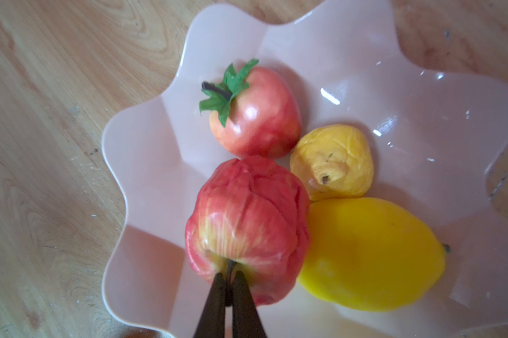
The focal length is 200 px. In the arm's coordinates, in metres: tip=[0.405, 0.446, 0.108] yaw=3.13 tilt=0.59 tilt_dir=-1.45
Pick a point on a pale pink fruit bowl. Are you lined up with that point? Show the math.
Pale pink fruit bowl: pixel (142, 158)
Where the gripper would land: (230, 283)
Gap right in the image ≈ -0.068 m
Gap up in the image ≈ 0.064 m
Image right, in the arm's axes = (cos(yaw), sin(yaw)) = (cos(3.13), sin(3.13)) = (-1.000, 0.012)
Image up, in the arm's axes = (-sin(yaw), cos(yaw)) = (-0.012, -1.000)
Move = gap right * image right + gap up * image up = -0.068 * (-1.000, 0.012) + 0.064 * (-0.012, -1.000) = (0.067, -0.065) m
Target = tip + move = (0.405, 0.446) + (0.067, -0.065) = (0.472, 0.381) m
Distance to move = sqrt(0.067^2 + (-0.065)^2) = 0.093 m
Lined up (within 0.02 m)? 0.093 >= 0.02, so no
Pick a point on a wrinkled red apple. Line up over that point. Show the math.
Wrinkled red apple: pixel (246, 227)
Where the gripper would land: (230, 283)
Gap right in the image ≈ 0.008 m
Gap up in the image ≈ 0.027 m
Image right, in the arm's axes = (cos(yaw), sin(yaw)) = (cos(3.13), sin(3.13)) = (-1.000, 0.012)
Image up, in the arm's axes = (-sin(yaw), cos(yaw)) = (-0.012, -1.000)
Move = gap right * image right + gap up * image up = 0.008 * (-1.000, 0.012) + 0.027 * (-0.012, -1.000) = (-0.008, -0.027) m
Target = tip + move = (0.405, 0.446) + (-0.008, -0.027) = (0.397, 0.419) m
Distance to move = sqrt((-0.008)^2 + (-0.027)^2) = 0.028 m
Lined up before moving (within 0.02 m)? 0.028 >= 0.02, so no
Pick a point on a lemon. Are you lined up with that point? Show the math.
Lemon: pixel (371, 255)
Where the gripper would land: (230, 283)
Gap right in the image ≈ 0.077 m
Gap up in the image ≈ 0.009 m
Image right, in the arm's axes = (cos(yaw), sin(yaw)) = (cos(3.13), sin(3.13)) = (-1.000, 0.012)
Image up, in the arm's axes = (-sin(yaw), cos(yaw)) = (-0.012, -1.000)
Move = gap right * image right + gap up * image up = 0.077 * (-1.000, 0.012) + 0.009 * (-0.012, -1.000) = (-0.077, -0.008) m
Target = tip + move = (0.405, 0.446) + (-0.077, -0.008) = (0.328, 0.438) m
Distance to move = sqrt((-0.077)^2 + (-0.008)^2) = 0.077 m
Lined up (within 0.02 m)? 0.077 >= 0.02, so no
